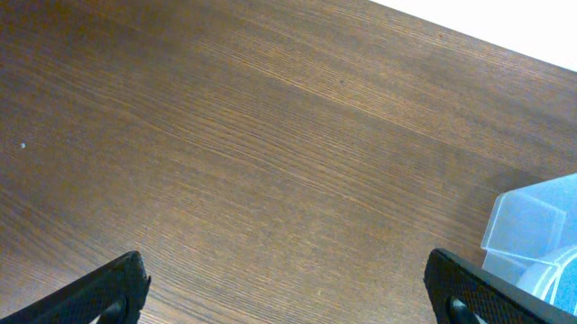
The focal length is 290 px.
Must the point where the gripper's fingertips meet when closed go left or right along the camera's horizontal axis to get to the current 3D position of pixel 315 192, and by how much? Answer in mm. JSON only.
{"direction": "right", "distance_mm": 29}

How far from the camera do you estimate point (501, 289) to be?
0.218 ft

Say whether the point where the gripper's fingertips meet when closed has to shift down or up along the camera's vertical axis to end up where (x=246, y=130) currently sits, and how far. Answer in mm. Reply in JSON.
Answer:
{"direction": "up", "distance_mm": 70}

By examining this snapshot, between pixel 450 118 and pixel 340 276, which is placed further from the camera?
pixel 450 118

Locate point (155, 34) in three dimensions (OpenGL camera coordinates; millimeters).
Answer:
(-163, 155, -351)

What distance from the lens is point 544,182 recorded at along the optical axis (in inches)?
12.71

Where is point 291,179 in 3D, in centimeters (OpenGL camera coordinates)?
(0.1, -1.8, -31.8)

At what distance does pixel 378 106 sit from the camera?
0.34m

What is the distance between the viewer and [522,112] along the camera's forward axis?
1.114 feet

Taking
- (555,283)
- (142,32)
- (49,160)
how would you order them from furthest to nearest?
(142,32), (49,160), (555,283)

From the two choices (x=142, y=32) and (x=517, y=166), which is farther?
(x=142, y=32)

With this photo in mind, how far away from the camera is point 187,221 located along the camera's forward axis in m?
0.31

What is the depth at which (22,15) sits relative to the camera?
0.35m

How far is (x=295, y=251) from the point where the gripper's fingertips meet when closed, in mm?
216

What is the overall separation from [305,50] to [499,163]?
0.26 m

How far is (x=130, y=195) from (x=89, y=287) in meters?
0.27

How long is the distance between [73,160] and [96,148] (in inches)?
1.06

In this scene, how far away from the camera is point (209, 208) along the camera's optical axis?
31.0 cm

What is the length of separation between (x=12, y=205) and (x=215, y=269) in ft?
0.74

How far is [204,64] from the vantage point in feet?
1.13

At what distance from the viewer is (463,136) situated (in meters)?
0.33

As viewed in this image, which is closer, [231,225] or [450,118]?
[231,225]

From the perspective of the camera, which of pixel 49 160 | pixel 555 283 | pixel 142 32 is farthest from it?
pixel 142 32

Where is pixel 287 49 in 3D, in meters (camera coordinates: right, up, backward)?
(-0.004, 0.137, -0.350)

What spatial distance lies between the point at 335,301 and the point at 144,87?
1.033 feet

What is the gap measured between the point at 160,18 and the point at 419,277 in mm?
420

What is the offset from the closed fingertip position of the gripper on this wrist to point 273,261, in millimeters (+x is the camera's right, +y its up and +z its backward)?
(-16, -68, -205)
